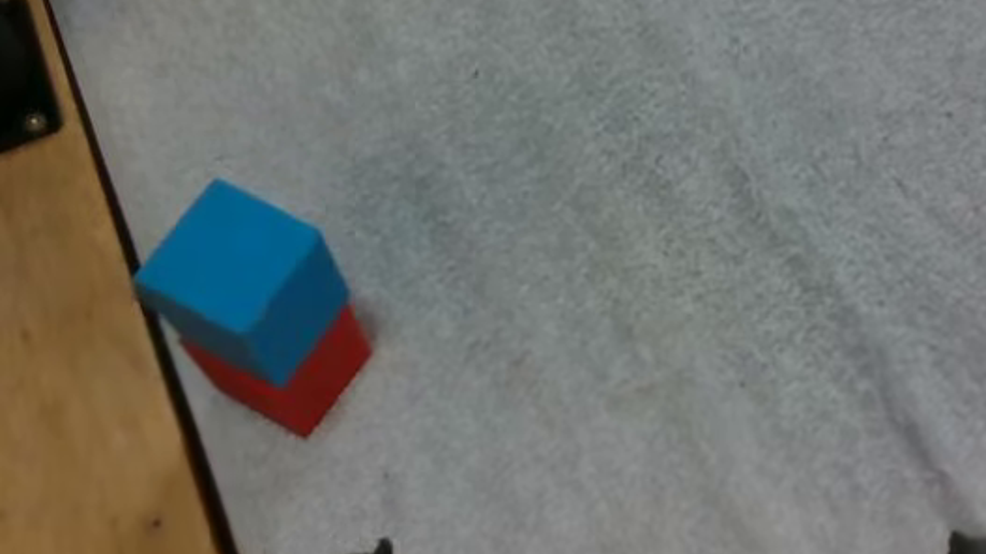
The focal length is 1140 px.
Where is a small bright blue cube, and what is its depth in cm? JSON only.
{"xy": [244, 277], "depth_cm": 32.3}
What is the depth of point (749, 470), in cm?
37.7
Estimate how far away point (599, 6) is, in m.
0.466
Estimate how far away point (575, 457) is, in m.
0.381
